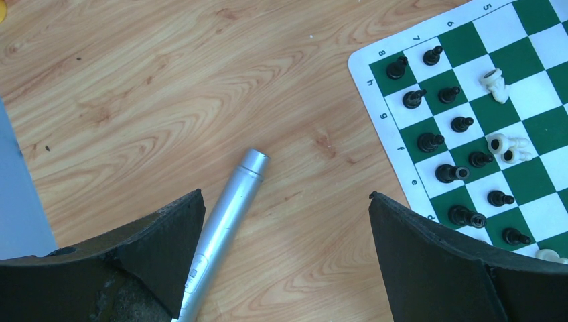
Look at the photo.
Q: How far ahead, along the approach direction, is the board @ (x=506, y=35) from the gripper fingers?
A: ~19.9 centimetres
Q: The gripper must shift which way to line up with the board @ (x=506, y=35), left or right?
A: Right
